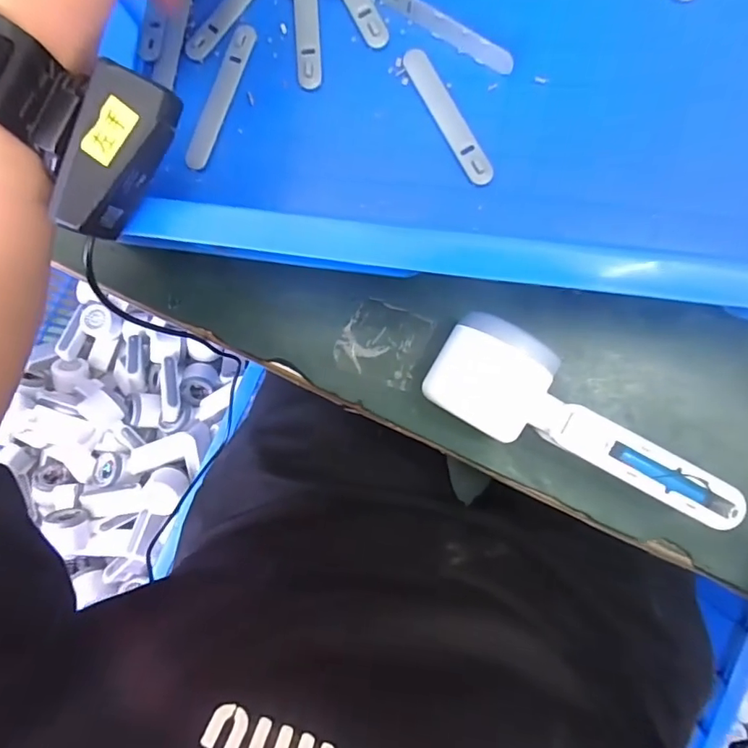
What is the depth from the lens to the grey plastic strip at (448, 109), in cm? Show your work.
Edges: (408, 50), (487, 184)
Actual span parallel to the image plane ≈ 9.5 cm
Span in the image = sqrt((487 - 408)^2 + (184 - 50)^2) = 156 px
Focal length ≈ 510 px
Distance = focal length * actual span / span in the image = 510 * 9.5 / 156 = 31.1 cm
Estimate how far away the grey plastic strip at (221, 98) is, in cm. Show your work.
Edges: (248, 26), (191, 170)
Actual span parallel to the image plane ≈ 9.8 cm
Span in the image = sqrt((248 - 191)^2 + (170 - 26)^2) = 155 px
Distance = focal length * actual span / span in the image = 510 * 9.8 / 155 = 32.2 cm
